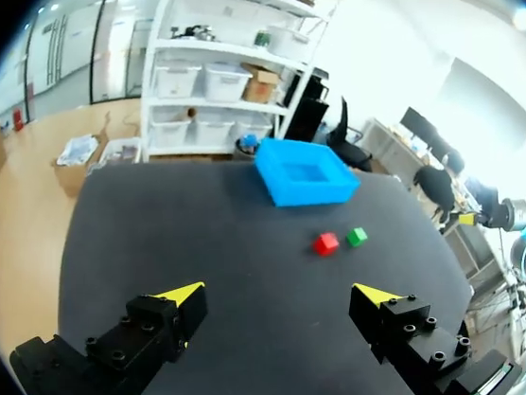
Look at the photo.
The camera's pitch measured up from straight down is 49°.
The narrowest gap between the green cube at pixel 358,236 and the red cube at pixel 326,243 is 6.5 centimetres.
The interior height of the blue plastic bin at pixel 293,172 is 6.7 centimetres.
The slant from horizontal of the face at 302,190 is 90°.
